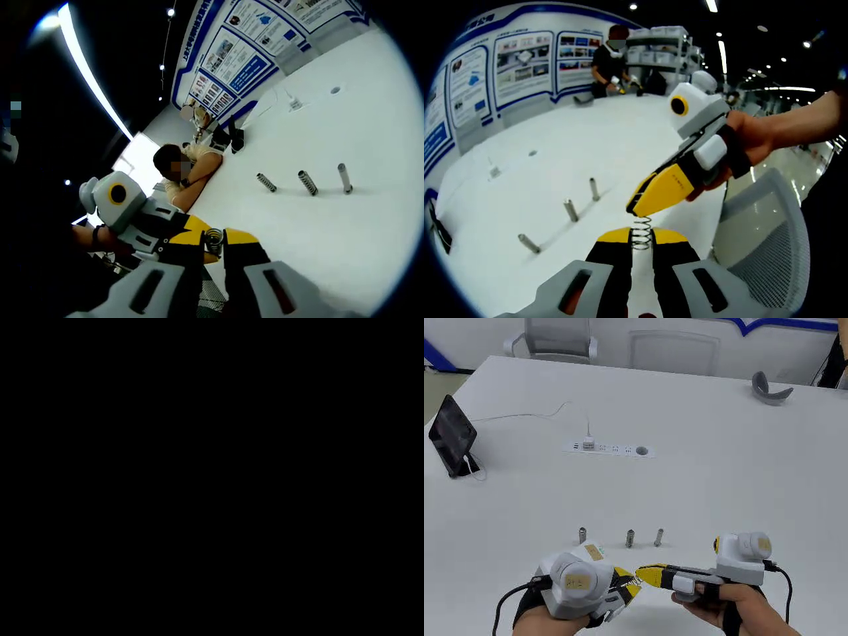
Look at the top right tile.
Give me the range from the camera to the spot at pixel [615, 95].
[a] 143.3 centimeters
[b] 71.7 centimeters
[c] 35.9 centimeters
[d] 286.3 centimeters
Answer: [a] 143.3 centimeters
Where along the depth axis is the spot at pixel [525, 142], counting from the camera?
[a] 26.6 centimeters
[b] 14.8 centimeters
[c] 47.8 centimeters
Answer: [c] 47.8 centimeters
How far from the camera would you say the spot at pixel [636, 175] is?
[a] 72.6 centimeters
[b] 36.8 centimeters
Answer: [b] 36.8 centimeters
What's the distance from my viewpoint to the spot at pixel [665, 220]?
[a] 26.0 centimeters
[b] 54.3 centimeters
Answer: [a] 26.0 centimeters
The spot at pixel [743, 85] and the spot at pixel [611, 57]: which one is nearer to the camera?
[a] the spot at pixel [743, 85]
[b] the spot at pixel [611, 57]
Answer: [b] the spot at pixel [611, 57]
